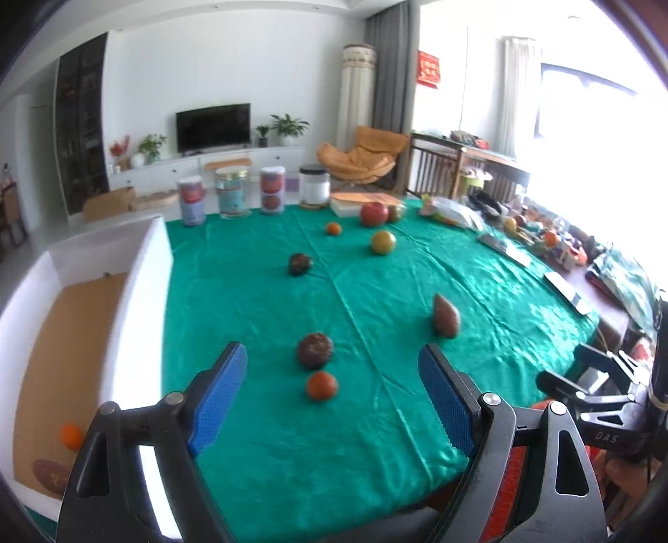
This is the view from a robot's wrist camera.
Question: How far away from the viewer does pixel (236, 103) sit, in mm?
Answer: It's roughly 2236 mm from the lens.

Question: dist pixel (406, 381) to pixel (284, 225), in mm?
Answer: Best guess: 451 mm.

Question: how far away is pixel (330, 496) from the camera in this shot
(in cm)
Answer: That's 16.5 cm.

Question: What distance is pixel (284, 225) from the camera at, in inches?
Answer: 23.5 in or so.

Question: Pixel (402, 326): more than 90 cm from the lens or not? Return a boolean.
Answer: False

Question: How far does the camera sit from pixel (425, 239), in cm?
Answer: I'd estimate 58.9 cm.

